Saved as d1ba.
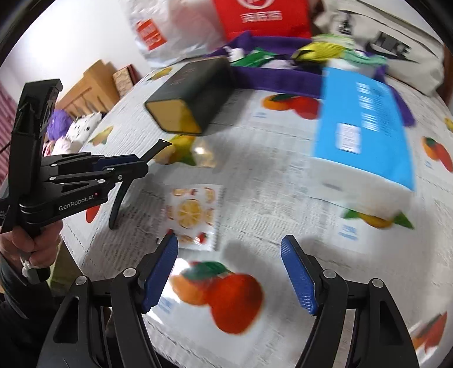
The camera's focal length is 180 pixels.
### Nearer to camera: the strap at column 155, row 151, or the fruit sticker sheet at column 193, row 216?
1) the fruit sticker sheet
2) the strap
1

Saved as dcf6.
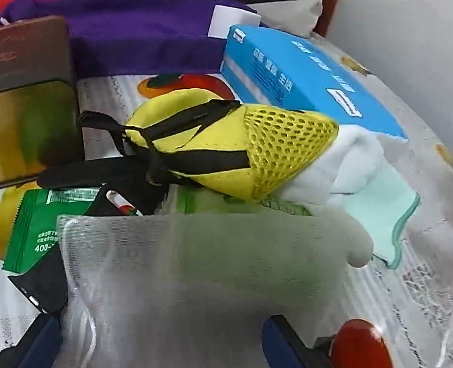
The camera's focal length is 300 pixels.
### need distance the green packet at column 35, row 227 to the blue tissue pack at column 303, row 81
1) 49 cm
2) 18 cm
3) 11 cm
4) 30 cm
2

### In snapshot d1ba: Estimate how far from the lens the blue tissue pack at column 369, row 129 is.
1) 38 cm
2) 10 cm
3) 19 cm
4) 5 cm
2

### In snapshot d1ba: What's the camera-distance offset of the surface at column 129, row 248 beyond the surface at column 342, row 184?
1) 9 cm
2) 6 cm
2

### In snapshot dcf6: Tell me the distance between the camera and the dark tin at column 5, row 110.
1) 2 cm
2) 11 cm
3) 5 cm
2

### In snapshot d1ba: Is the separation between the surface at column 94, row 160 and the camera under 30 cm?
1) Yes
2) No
1

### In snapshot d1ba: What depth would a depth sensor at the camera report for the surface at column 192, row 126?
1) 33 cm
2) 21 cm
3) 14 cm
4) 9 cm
2

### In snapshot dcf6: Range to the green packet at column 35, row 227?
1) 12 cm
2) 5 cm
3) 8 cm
1

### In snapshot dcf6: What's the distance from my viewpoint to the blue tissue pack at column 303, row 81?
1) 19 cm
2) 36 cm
1

